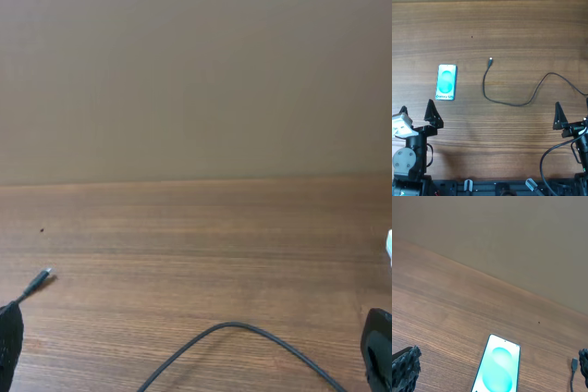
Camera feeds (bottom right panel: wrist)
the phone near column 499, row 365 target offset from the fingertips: 0.7cm left, 17.4cm down, 14.9cm forward
